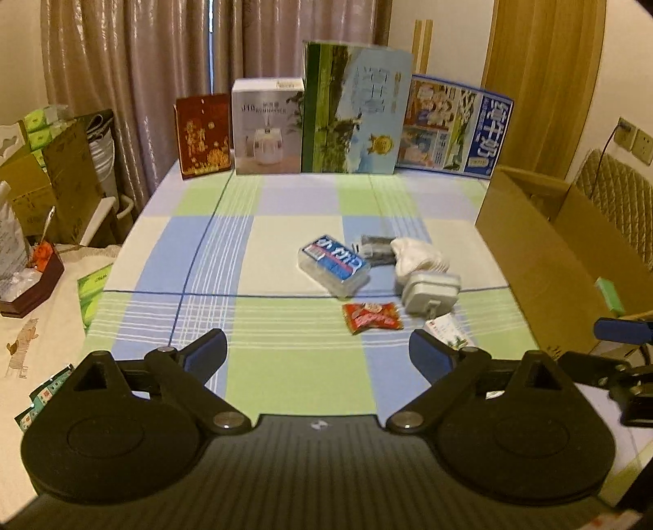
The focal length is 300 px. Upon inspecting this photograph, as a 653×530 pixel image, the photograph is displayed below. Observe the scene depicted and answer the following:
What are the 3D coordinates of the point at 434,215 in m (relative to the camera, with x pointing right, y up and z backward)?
(0.215, 0.082, -0.536)

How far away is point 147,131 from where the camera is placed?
1.276 m

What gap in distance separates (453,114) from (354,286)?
18.77 inches

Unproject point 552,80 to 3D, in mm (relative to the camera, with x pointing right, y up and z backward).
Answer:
(690, 528, -581)

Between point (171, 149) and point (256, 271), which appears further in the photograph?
point (171, 149)

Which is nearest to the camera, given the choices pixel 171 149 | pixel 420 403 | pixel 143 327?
pixel 420 403

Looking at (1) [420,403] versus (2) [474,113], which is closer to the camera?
(1) [420,403]

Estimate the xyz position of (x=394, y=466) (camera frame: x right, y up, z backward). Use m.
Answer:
(0.014, -0.039, -0.046)

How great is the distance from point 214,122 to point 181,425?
582 millimetres

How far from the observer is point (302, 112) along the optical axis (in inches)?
20.59

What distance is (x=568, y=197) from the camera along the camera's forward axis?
0.458m

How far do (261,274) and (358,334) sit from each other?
15.1 centimetres

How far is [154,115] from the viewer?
1238 mm

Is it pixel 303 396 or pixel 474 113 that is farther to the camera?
pixel 474 113

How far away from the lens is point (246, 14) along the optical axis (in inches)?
39.82

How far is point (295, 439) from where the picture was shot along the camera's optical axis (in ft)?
0.179

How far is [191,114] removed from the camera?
19.38 inches

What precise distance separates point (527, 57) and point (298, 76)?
3.326ft

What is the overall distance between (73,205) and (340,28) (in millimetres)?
1378

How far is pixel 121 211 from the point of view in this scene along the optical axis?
1353mm

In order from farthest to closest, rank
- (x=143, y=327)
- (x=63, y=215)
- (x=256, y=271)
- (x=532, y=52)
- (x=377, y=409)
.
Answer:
(x=63, y=215)
(x=532, y=52)
(x=256, y=271)
(x=143, y=327)
(x=377, y=409)

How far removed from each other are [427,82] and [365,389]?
58.8 centimetres

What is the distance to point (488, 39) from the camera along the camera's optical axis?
21.00 inches
